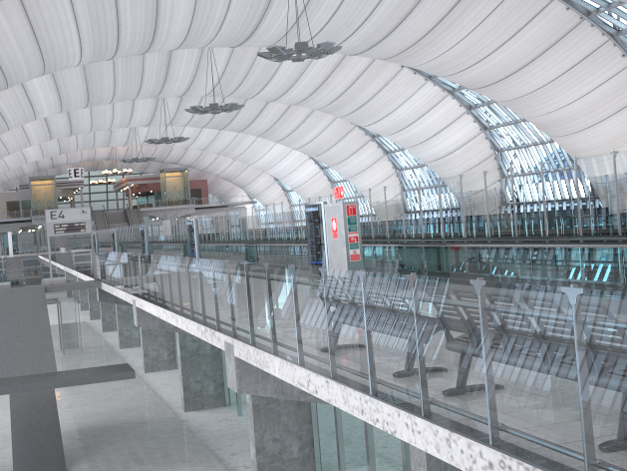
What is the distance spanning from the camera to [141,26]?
44355 mm

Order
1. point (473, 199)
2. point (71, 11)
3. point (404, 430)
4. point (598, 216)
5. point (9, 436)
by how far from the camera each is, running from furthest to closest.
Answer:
point (71, 11), point (9, 436), point (473, 199), point (598, 216), point (404, 430)

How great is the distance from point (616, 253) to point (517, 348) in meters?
7.01

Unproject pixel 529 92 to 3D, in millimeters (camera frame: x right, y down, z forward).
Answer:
(13024, -8640, 54035)

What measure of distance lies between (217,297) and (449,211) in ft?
25.6

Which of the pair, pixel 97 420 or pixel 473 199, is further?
pixel 97 420

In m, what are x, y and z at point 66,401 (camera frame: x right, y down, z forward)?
(-9.94, 6.67, 35.14)

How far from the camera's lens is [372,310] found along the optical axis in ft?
24.0

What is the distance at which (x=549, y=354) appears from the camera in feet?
16.3

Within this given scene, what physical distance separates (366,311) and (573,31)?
45650mm

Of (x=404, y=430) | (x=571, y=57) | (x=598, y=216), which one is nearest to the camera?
(x=404, y=430)

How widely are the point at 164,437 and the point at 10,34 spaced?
885 inches

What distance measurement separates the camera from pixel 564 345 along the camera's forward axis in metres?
4.83

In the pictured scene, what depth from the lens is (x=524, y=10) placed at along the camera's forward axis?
48125 mm

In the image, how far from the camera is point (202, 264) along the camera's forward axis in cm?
1356

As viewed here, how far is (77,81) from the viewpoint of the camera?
2357 inches

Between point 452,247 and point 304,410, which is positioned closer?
point 452,247

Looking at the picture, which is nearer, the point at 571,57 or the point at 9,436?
the point at 9,436

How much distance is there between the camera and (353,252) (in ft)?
57.0

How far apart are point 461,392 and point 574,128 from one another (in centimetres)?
5240

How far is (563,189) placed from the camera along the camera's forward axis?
1522 centimetres

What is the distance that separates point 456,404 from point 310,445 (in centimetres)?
1754

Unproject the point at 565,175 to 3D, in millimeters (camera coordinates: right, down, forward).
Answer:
(4239, -1018, 15135)
